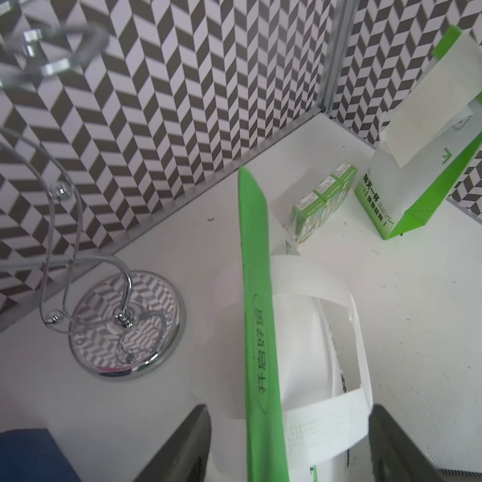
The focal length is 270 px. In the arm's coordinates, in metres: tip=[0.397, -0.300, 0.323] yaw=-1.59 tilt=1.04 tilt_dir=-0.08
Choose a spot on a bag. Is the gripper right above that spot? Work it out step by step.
Bag: at (446, 117)
Going straight down, the gripper lands at: (272, 417)
Error right in the picture ≈ 0.214 m
Error up in the picture ≈ 0.308 m
Picture right, in the arm's axes = (cos(yaw), sin(yaw)) = (cos(-1.59), sin(-1.59)) = (-0.019, -1.000)
Picture up, in the arm's axes = (-sin(yaw), cos(yaw)) = (1.000, -0.019)
Move = error right × picture right + error up × picture up = 0.214 × (-0.019, -1.000) + 0.308 × (1.000, -0.019) = (0.304, -0.220) m
Goal = tip + move = (0.397, -0.300) + (0.304, -0.220) = (0.701, -0.520) m
Distance to move = √(0.304² + (-0.220)²) = 0.375 m
Lined up (within 0.02 m)? 0.375 ≥ 0.02, so no
